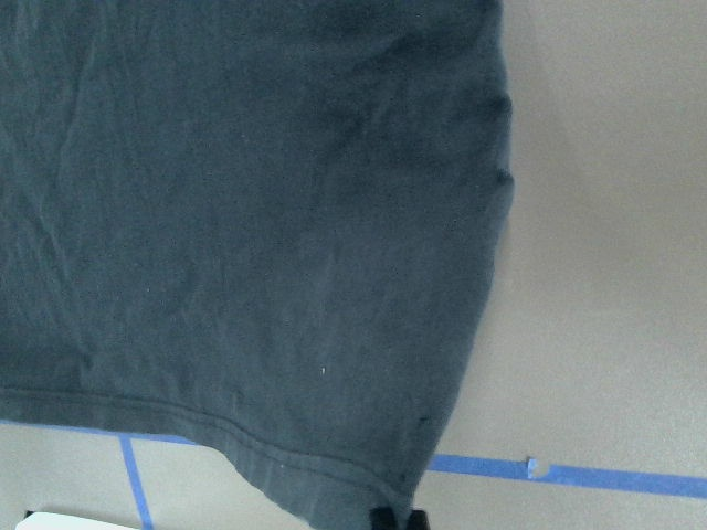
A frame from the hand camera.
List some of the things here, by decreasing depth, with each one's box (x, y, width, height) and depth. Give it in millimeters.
1. blue tape: [118, 435, 36, 95], 352 mm
2. blue tape: [429, 455, 278, 44], 224 mm

